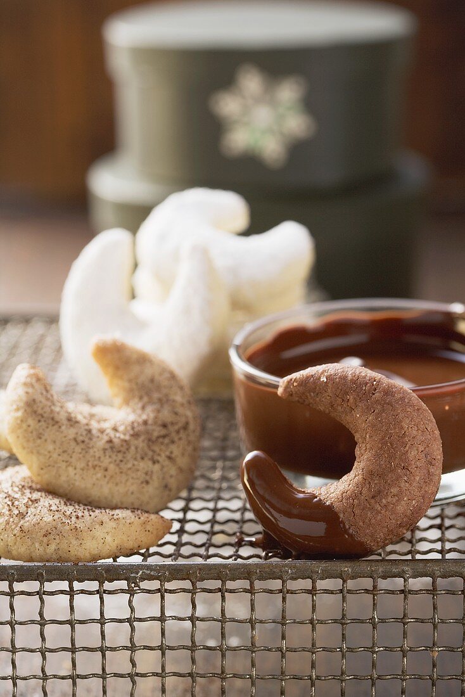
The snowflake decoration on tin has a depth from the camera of 70.8cm.
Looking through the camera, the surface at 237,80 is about 70.6cm away.
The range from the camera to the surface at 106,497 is 26.2cm.
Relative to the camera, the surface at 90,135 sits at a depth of 100.0cm.
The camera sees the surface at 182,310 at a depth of 32.1cm.
